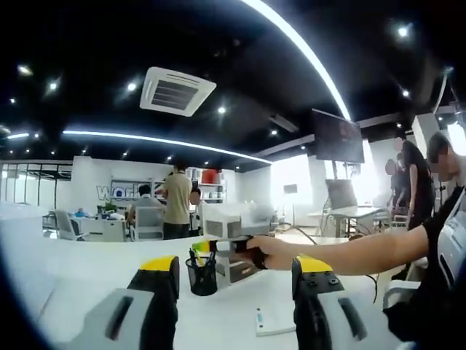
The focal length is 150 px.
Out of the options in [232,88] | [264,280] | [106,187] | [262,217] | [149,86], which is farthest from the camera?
[106,187]

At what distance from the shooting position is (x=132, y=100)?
1945mm

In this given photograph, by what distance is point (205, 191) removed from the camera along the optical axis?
228.52 inches

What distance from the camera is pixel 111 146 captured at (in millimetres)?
3402

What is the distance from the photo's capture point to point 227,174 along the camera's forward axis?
6363 millimetres

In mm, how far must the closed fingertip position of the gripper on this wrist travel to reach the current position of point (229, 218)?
310

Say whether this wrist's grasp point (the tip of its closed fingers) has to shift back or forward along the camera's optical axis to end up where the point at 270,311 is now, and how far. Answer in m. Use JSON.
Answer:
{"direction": "forward", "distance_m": 0.131}

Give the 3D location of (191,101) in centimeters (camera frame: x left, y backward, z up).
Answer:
(64.6, -193.3, 120.6)

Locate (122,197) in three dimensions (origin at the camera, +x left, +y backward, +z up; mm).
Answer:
(3546, -3871, -407)

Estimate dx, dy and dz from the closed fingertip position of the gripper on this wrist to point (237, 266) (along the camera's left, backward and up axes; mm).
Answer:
(-9, -300, -198)

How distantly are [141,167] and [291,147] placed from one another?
5189 mm

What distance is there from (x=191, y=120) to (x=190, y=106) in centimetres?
125.2

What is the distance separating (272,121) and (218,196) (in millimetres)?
3684

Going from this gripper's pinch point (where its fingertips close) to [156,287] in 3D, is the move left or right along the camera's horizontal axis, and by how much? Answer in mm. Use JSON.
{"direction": "left", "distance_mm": 38}

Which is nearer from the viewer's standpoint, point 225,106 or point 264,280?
point 264,280

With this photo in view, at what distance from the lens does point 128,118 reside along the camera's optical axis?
239.9 cm

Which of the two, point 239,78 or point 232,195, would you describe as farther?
point 232,195

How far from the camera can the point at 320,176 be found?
458.3 cm

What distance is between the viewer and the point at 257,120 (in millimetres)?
3408

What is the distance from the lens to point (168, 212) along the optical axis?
1.918m

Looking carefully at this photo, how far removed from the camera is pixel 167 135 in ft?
12.050

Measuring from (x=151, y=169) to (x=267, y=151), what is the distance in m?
4.062

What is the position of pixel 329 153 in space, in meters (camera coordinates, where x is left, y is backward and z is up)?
(-0.618, -0.865, 0.203)

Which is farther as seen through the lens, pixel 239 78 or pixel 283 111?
pixel 283 111

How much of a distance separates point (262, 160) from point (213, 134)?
242.9 centimetres

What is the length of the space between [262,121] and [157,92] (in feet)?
8.286

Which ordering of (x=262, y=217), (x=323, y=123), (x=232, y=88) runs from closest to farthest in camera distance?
1. (x=262, y=217)
2. (x=323, y=123)
3. (x=232, y=88)
